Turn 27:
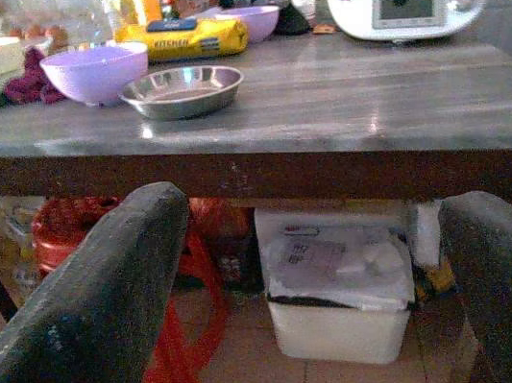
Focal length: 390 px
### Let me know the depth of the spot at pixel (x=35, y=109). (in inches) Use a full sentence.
The spot at pixel (x=35, y=109) is at a depth of 22.5 in.

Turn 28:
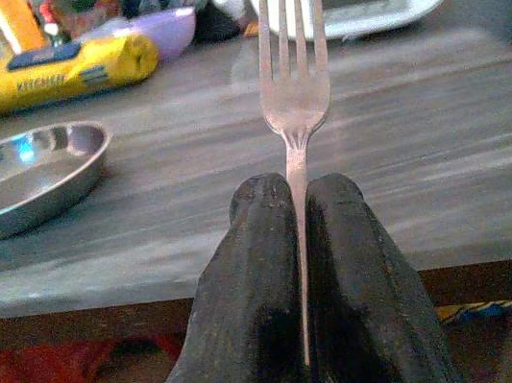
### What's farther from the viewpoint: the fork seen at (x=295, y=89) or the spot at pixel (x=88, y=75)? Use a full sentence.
In this photo, of the fork seen at (x=295, y=89) and the spot at pixel (x=88, y=75), the more distant one is the spot at pixel (x=88, y=75).

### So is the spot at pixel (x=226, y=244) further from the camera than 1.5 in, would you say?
Yes.

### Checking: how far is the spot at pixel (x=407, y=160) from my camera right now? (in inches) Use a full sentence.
The range from the camera to the spot at pixel (x=407, y=160) is 9.6 in.

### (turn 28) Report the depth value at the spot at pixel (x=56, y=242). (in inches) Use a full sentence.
The spot at pixel (x=56, y=242) appears at a camera distance of 10.3 in.

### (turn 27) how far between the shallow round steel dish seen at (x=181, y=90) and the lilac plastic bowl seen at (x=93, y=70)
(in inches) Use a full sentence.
A straight line from the shallow round steel dish seen at (x=181, y=90) to the lilac plastic bowl seen at (x=93, y=70) would be 4.5 in long.

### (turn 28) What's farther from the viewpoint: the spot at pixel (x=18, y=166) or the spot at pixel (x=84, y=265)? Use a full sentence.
Comparing the spot at pixel (x=18, y=166) with the spot at pixel (x=84, y=265), the object at greater depth is the spot at pixel (x=18, y=166).

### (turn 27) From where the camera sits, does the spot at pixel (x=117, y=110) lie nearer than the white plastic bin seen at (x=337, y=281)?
Yes.

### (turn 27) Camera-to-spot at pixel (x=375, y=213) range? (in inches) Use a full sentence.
Along the camera's viewing axis, the spot at pixel (x=375, y=213) is 38.5 in out.

